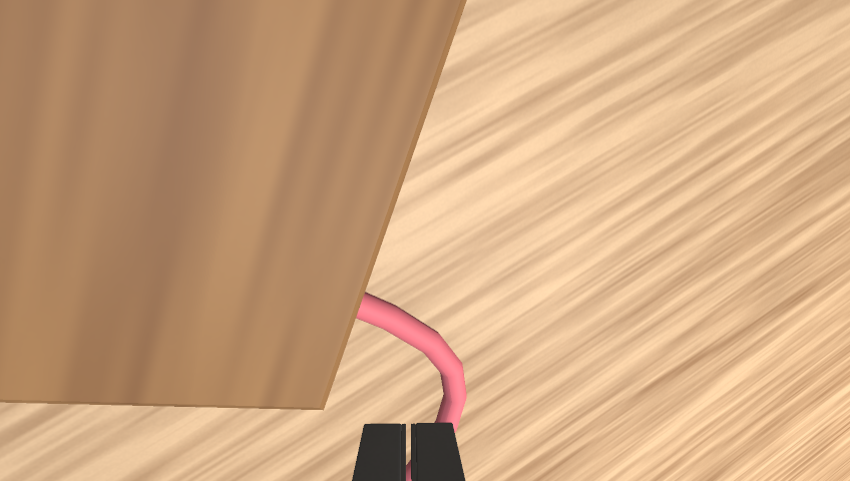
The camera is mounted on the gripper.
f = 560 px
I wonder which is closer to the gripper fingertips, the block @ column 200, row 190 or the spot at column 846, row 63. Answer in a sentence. Weighing the block @ column 200, row 190 against the spot at column 846, row 63, the one closer to the hand is the block @ column 200, row 190.
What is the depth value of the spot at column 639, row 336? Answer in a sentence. The picture puts the spot at column 639, row 336 at a depth of 19.1 centimetres.
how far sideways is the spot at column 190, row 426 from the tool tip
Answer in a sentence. Centering the tool tip on the spot at column 190, row 426 calls for a sideways translation of 5.2 centimetres to the left.
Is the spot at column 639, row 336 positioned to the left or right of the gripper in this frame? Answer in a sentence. Compared with the jaws, the spot at column 639, row 336 is off to the right.
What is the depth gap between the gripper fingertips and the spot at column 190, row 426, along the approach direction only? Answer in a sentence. Along the tool axis, the spot at column 190, row 426 sits beyond the tool tip by 1.6 centimetres.
